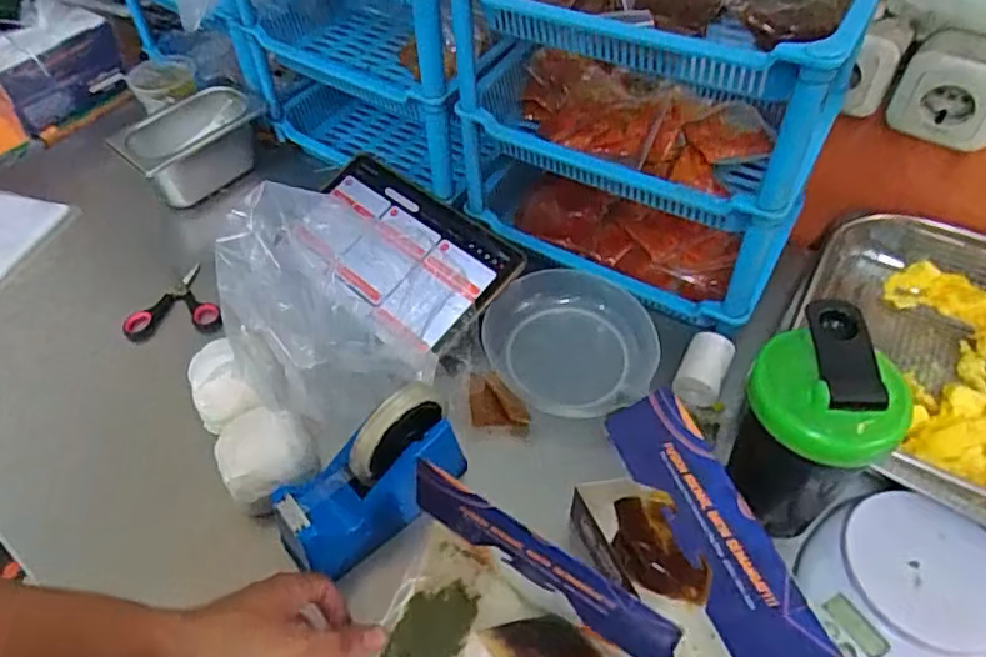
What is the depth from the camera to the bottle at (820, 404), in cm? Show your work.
Opposite edges: (737, 491), (887, 358)
True span across the line of sight ~ 13.9 cm
Span in the image = sqrt((887 - 737)**2 + (491 - 358)**2) = 200 px
Focal length ~ 700 px
Depth = focal length * true span / span in the image = 700 * 13.9 / 200 = 48.6 cm
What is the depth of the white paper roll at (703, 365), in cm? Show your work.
Opposite edges: (716, 332), (689, 407)
True span across the line of sight ~ 7.1 cm
Span in the image = sqrt((716 - 689)**2 + (407 - 332)**2) = 80 px
Depth = focal length * true span / span in the image = 700 * 7.1 / 80 = 62.1 cm
